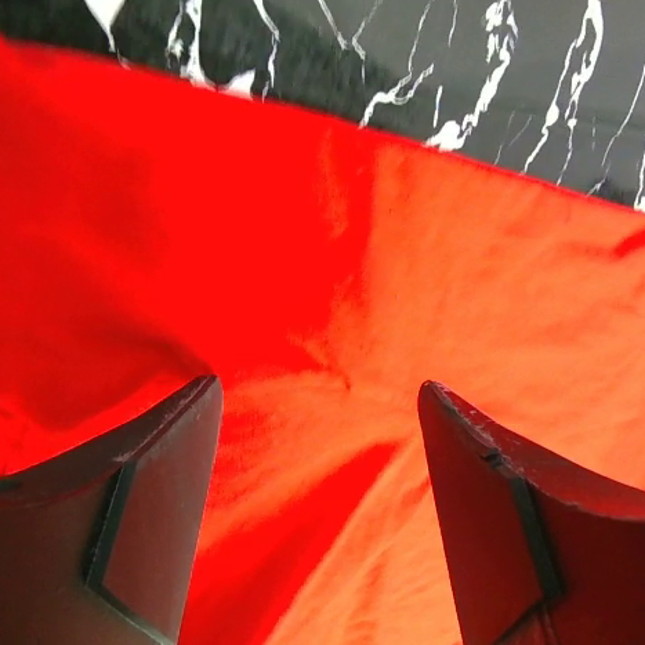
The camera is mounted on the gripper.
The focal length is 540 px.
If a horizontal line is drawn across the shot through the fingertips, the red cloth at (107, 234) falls above it.
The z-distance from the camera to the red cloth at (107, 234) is 131mm.
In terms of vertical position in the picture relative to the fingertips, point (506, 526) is further down.
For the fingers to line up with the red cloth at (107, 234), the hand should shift 52mm left.
